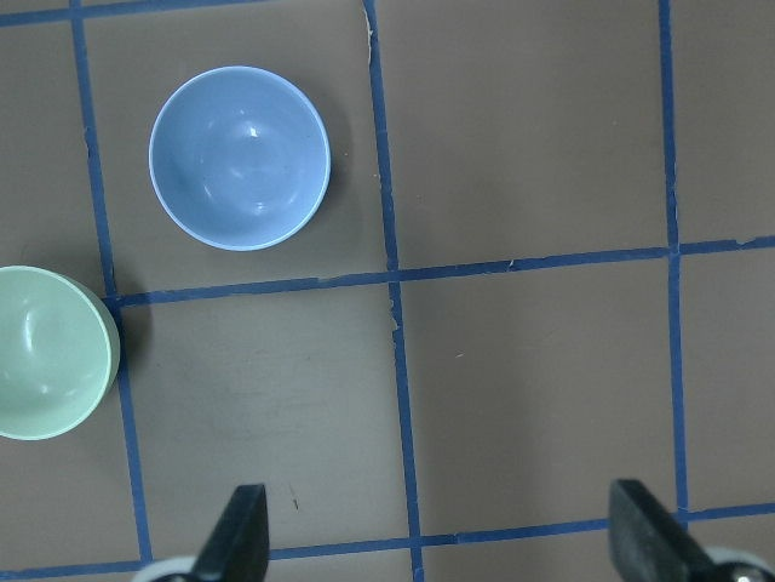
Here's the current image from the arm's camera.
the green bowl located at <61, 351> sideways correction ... 29.5cm to the left
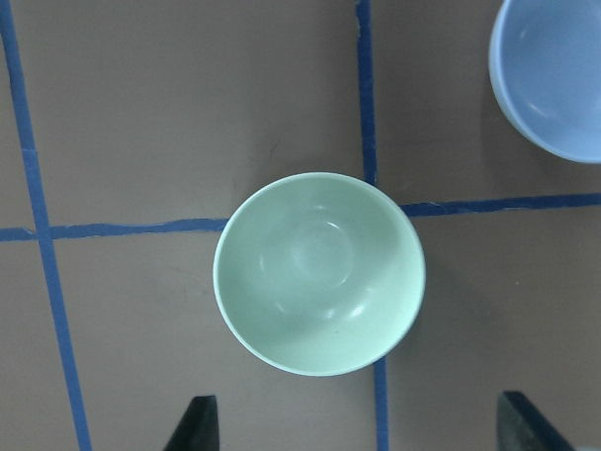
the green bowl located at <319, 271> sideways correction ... 1.3cm to the left
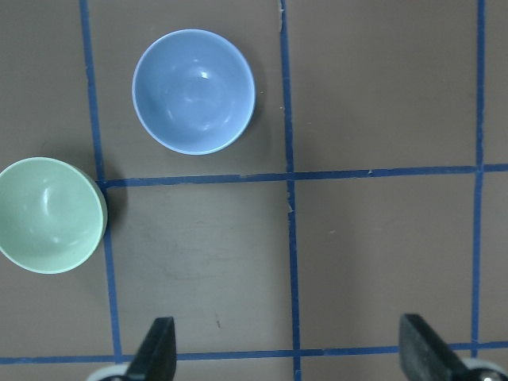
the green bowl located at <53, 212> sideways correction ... 27.2cm to the left
